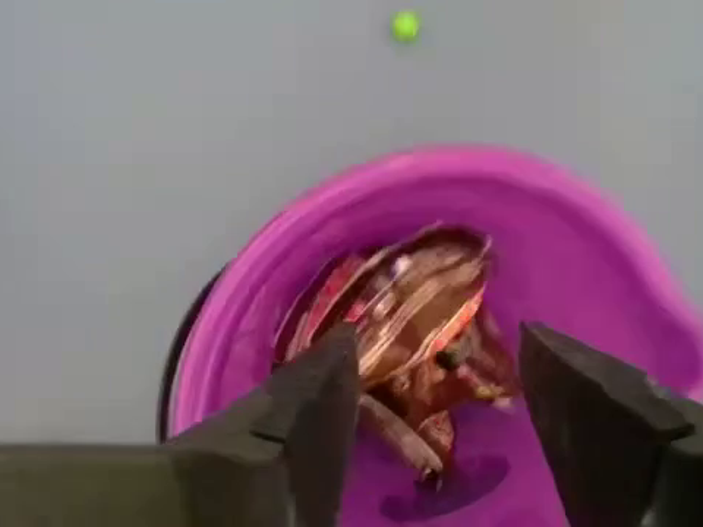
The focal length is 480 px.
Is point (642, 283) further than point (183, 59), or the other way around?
point (183, 59)

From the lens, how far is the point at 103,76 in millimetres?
249

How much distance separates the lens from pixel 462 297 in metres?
0.162

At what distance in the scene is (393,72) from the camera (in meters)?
0.270

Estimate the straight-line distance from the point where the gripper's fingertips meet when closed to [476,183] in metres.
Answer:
0.061

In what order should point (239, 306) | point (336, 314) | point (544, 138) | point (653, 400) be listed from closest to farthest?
point (653, 400) → point (239, 306) → point (336, 314) → point (544, 138)

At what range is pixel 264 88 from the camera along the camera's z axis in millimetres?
260

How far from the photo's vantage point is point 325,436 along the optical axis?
0.258 feet

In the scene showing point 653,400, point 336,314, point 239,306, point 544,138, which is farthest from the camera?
point 544,138

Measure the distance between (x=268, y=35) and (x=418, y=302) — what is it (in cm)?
18.2

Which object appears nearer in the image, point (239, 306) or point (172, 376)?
point (239, 306)

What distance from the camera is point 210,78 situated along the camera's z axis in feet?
0.839

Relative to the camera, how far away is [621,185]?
0.292 meters

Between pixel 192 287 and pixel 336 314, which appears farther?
pixel 192 287

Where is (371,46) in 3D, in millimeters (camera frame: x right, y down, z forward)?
(12, -123, 268)

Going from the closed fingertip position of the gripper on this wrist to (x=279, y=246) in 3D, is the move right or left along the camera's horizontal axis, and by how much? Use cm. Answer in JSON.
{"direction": "left", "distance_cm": 4.0}

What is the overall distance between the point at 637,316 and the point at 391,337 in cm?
8.7

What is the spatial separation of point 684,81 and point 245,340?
332 millimetres

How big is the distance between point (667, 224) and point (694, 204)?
2.7 centimetres

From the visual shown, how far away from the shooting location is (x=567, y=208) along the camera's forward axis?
0.147 m

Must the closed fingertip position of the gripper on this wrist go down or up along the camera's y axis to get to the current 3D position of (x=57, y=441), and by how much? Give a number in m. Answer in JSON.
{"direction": "down", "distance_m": 0.069}

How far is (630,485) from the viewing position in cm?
6.0

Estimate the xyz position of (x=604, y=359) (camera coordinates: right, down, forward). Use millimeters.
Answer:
(44, 17, 79)

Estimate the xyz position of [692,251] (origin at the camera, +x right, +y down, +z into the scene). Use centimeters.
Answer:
(23.1, -0.9, 30.1)

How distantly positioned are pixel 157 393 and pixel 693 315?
0.243m

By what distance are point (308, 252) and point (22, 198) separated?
17.7 cm

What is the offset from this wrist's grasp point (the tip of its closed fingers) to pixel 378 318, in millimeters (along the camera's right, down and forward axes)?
(-11, -2, 49)
